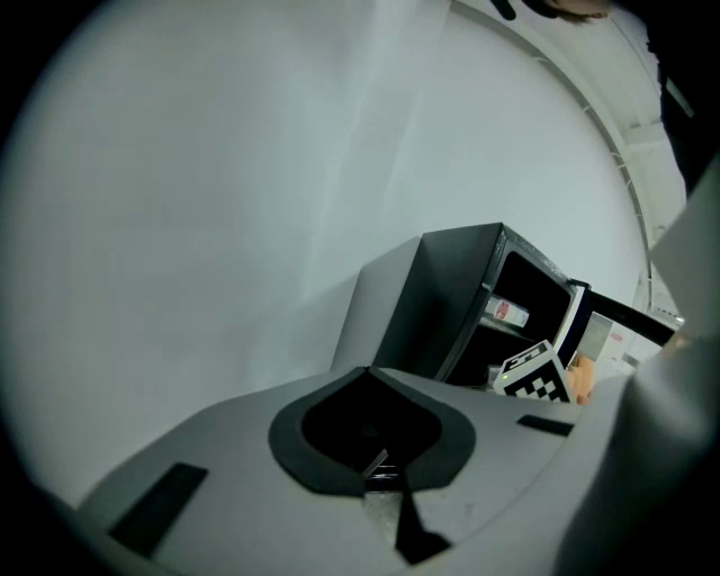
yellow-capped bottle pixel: Not in the image
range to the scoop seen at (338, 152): Can't see any scoop
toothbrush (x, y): No toothbrush visible
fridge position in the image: (450, 298)
